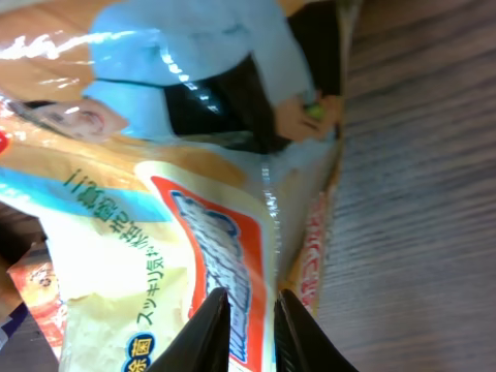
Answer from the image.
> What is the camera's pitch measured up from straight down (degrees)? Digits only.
34
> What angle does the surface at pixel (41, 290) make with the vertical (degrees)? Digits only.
67
